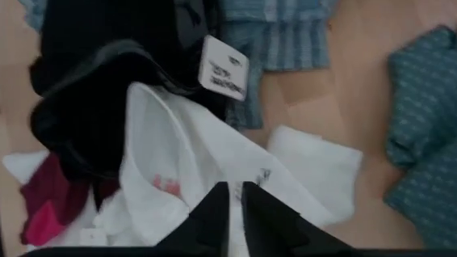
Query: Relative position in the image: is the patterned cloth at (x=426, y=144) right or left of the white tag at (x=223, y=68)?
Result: Right
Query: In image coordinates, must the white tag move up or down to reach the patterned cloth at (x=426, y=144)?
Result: Down
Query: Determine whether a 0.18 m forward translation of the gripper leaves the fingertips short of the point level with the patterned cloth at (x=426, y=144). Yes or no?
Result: No
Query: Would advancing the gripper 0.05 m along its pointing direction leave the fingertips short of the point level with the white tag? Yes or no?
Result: Yes
